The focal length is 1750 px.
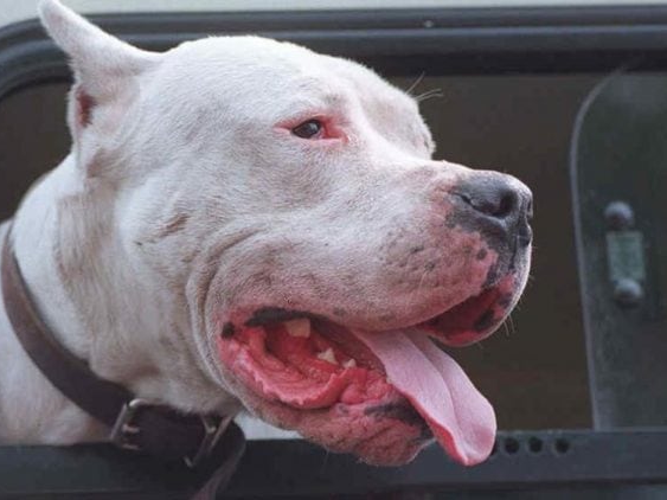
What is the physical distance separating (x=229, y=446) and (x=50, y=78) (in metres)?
0.74

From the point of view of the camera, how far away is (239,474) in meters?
2.87

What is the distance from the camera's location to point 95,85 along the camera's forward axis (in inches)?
115

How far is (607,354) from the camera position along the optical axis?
324 cm

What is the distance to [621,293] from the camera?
10.8ft

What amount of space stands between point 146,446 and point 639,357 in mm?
966

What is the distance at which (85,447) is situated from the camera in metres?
2.86

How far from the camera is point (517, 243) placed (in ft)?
8.47

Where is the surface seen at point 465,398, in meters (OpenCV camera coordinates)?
(0.20, 0.22, 2.62)

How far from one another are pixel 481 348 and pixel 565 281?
0.84 ft

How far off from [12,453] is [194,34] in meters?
0.81

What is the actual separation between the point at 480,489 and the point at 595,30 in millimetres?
863

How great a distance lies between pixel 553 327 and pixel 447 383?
58.8 inches

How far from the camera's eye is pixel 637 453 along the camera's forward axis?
2.84 metres

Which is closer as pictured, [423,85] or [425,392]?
[425,392]

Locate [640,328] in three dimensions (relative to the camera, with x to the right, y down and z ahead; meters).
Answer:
(0.58, 0.15, 3.28)

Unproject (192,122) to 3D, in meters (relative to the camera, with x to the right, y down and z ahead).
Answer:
(-0.23, -0.21, 2.84)

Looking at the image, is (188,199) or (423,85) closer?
(188,199)

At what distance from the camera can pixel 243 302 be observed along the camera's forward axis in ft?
8.88

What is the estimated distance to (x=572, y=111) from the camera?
12.1 feet
